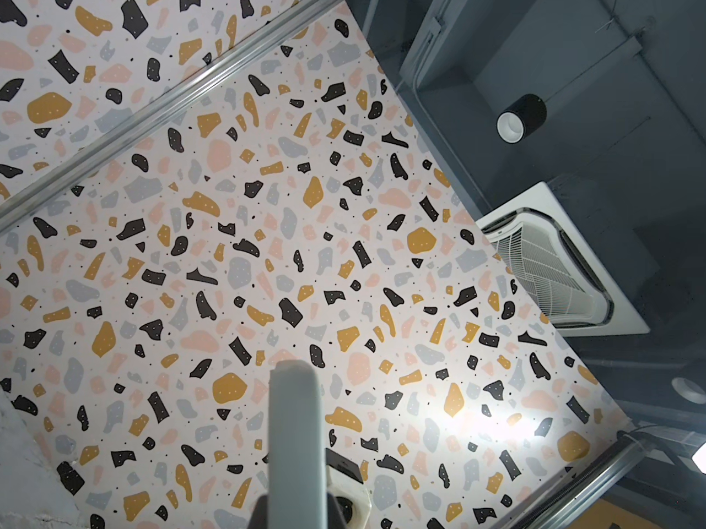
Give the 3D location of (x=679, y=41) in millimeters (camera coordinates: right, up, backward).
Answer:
(1573, 1013, -2282)

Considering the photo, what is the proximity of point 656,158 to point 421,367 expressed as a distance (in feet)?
8.253

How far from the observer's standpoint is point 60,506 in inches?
18.87

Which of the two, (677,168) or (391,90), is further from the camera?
(677,168)

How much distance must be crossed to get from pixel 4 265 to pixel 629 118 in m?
3.085

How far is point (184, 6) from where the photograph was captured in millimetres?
609

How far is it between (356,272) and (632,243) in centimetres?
222.3

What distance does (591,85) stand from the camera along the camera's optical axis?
2.660 meters

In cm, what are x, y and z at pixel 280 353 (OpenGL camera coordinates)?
(-15.1, -17.0, -72.5)

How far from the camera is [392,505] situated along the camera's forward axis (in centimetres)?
71.2

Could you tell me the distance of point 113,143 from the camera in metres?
0.676

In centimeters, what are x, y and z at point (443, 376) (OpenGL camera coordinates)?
(18.3, -22.5, -80.2)

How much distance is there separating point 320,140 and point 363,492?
0.713 meters

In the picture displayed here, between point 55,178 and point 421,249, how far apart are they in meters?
0.745

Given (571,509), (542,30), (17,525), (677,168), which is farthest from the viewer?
(542,30)

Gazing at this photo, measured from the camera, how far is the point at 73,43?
0.507 m

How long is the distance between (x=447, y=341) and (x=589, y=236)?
189.1cm

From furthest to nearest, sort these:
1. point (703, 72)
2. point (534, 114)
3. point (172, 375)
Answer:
point (703, 72)
point (534, 114)
point (172, 375)

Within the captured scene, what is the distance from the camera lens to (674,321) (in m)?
2.434

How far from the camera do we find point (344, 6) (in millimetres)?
856

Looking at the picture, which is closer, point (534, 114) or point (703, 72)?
point (534, 114)

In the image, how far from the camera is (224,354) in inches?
27.29

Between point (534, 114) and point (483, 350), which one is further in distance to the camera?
point (534, 114)
